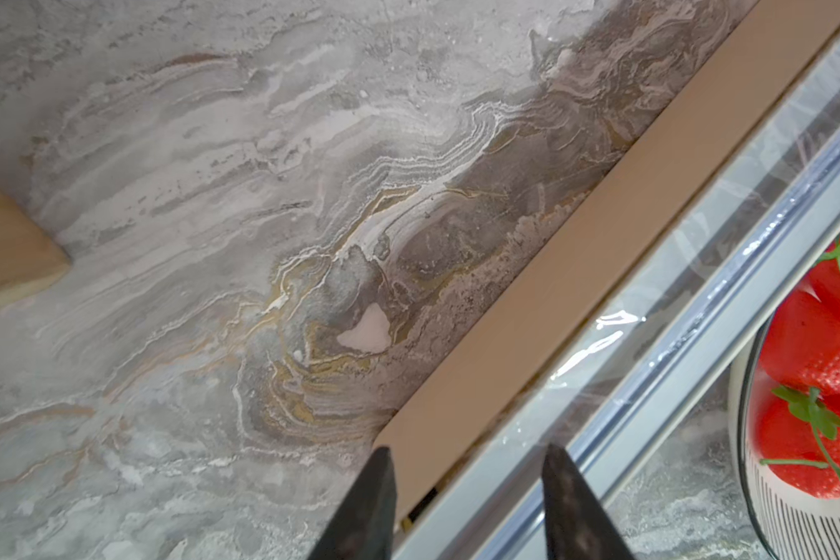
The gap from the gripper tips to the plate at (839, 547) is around 0.239 meters.
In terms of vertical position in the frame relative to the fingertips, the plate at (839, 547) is further down.
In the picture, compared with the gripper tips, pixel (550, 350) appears higher.
